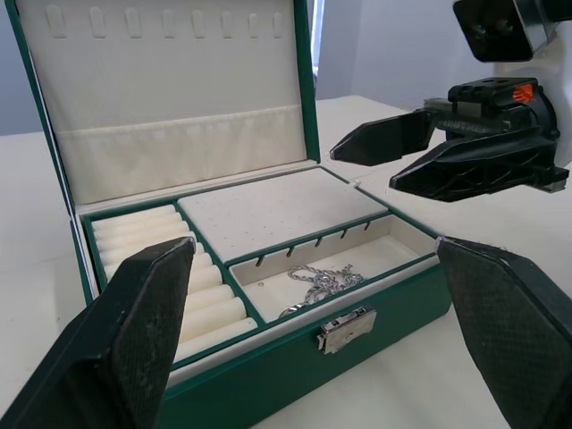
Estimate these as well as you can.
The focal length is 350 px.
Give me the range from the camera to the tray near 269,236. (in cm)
24.0 centimetres

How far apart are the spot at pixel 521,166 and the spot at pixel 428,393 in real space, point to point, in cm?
13.6 centimetres

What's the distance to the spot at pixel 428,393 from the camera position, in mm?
205 millimetres

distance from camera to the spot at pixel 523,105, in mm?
175 millimetres

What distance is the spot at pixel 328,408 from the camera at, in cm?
19.6 centimetres

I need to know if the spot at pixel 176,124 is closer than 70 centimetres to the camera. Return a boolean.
true

